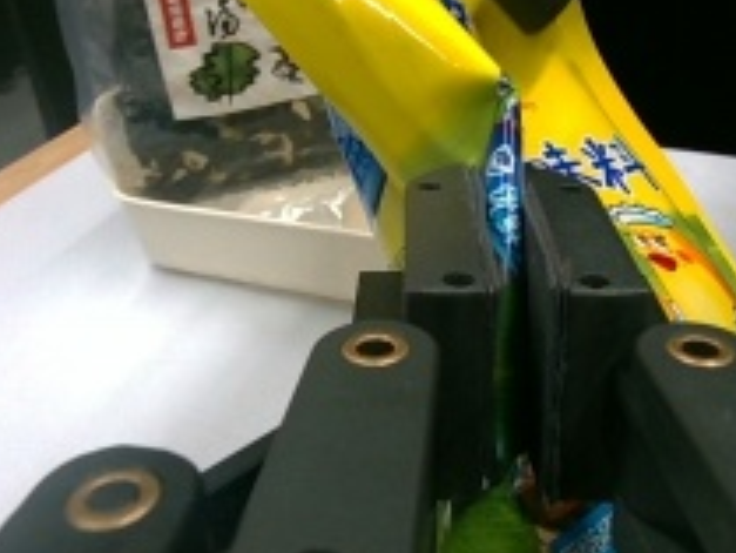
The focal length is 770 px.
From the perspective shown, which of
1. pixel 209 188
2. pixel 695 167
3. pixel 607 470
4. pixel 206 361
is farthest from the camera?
pixel 695 167

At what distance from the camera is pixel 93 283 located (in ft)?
1.41

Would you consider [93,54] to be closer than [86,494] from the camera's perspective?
No

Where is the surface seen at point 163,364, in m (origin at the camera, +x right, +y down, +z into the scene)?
(-0.094, 0.041, 0.369)

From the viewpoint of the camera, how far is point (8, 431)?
0.34 m

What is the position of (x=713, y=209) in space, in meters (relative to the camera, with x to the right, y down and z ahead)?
(0.207, -0.040, 0.441)

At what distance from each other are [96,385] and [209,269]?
8.3 cm

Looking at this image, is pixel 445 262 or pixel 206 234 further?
pixel 206 234

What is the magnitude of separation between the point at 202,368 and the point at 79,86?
152mm

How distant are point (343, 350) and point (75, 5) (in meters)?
0.34

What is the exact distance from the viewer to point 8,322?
0.41m

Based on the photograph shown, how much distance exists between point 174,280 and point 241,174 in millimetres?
68

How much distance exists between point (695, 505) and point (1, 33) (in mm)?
2759

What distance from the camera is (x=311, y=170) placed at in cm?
42.8

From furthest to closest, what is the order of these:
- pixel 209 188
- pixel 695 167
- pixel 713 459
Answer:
pixel 695 167 → pixel 209 188 → pixel 713 459

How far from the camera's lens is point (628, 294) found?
0.07 meters

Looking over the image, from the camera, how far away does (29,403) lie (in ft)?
1.17

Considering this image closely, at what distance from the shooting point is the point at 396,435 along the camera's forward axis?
6.2cm

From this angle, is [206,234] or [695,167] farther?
[695,167]

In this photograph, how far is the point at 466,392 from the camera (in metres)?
0.08

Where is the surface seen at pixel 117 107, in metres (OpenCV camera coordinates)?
(-0.122, -0.083, 0.390)

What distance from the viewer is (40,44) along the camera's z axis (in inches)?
55.12

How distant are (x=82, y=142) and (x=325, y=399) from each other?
1.934 feet
